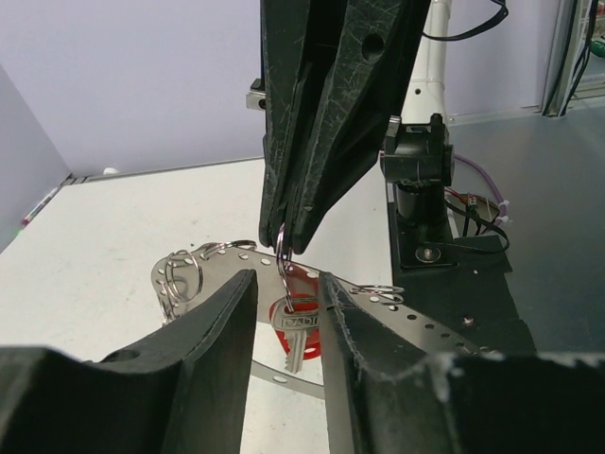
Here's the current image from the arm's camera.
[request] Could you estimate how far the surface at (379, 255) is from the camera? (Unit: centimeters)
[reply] 54.4 centimeters
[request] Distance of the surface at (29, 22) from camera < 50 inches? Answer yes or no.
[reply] Yes
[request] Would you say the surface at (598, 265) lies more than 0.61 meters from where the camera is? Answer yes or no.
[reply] No
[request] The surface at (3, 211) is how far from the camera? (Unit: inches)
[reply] 31.8 inches
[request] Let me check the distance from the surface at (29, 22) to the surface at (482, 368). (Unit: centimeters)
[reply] 98.7 centimeters
